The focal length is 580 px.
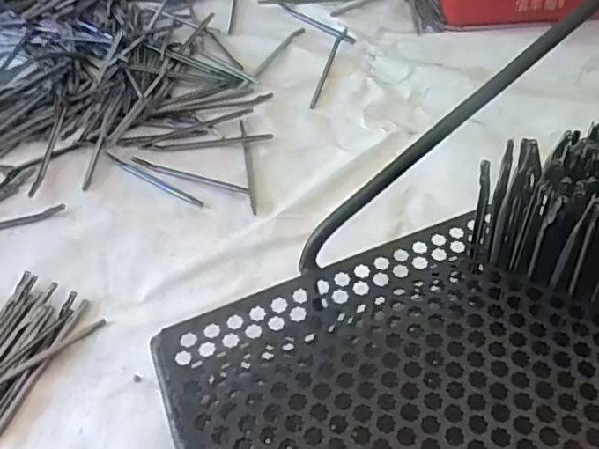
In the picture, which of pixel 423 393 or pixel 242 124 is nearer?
pixel 423 393

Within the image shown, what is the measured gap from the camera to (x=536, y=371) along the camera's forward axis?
0.859 ft

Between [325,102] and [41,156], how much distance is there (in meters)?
0.264

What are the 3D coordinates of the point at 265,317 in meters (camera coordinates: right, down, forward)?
(-0.017, 0.047, 0.298)

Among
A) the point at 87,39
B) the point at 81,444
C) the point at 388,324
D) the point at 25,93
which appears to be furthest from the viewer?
the point at 87,39

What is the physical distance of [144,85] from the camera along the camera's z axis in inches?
22.77

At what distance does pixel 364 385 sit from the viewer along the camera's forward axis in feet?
0.875

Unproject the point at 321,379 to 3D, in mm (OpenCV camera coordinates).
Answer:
(10, 72, 271)

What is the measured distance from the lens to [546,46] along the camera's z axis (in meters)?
0.269

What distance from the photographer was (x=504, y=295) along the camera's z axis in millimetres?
291

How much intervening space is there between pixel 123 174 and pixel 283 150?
0.139 m

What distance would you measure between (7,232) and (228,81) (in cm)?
24.1

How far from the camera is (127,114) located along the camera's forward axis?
1.822ft

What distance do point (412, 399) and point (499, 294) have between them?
7.4 cm

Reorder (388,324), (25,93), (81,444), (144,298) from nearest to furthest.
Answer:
(388,324) → (81,444) → (144,298) → (25,93)

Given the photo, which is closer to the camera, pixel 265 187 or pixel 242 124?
pixel 265 187

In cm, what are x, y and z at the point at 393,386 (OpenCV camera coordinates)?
(4.3, 7.4, 26.5)

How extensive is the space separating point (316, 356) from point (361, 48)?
1.339 ft

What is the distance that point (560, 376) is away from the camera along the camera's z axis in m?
0.259

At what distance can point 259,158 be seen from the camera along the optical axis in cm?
51.2

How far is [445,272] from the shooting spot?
30.4 centimetres

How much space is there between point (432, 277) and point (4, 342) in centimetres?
30.1
